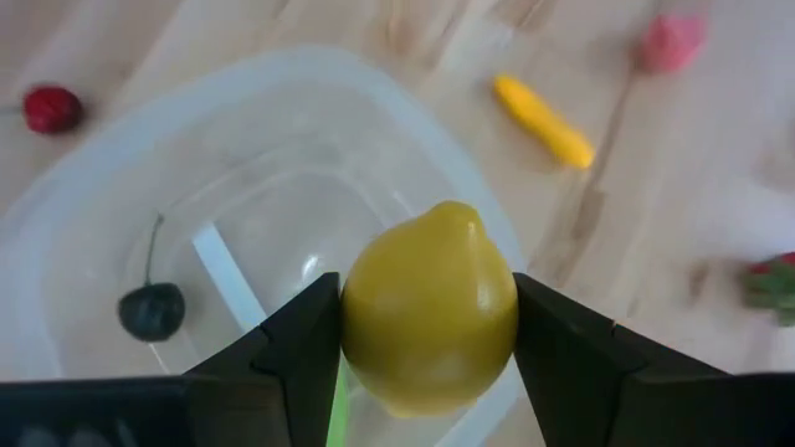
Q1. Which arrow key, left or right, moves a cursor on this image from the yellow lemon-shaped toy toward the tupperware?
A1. left

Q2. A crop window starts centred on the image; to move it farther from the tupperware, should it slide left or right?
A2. right

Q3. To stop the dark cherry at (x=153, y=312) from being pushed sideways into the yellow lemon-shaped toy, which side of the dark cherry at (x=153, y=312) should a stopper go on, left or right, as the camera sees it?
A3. right

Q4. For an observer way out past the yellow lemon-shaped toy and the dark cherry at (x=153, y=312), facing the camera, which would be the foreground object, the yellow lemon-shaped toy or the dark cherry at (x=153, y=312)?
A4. the dark cherry

